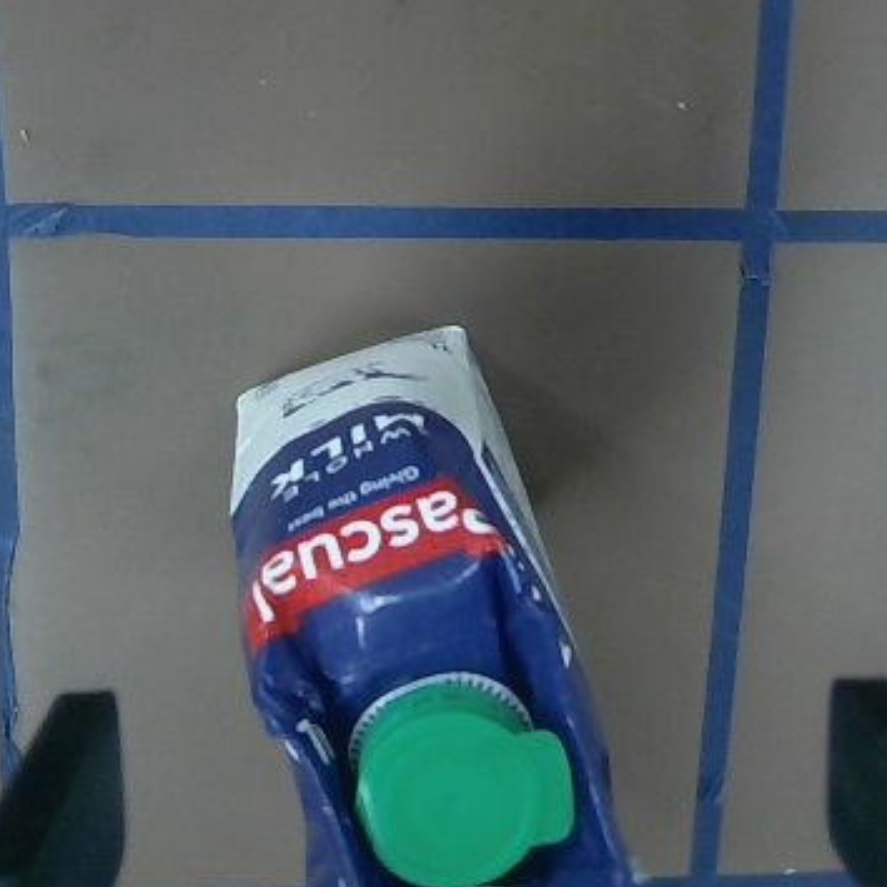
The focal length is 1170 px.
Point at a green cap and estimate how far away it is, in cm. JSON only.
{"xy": [452, 793], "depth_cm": 18.7}
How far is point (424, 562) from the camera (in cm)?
20.1
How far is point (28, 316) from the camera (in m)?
0.359
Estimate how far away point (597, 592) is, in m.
0.389
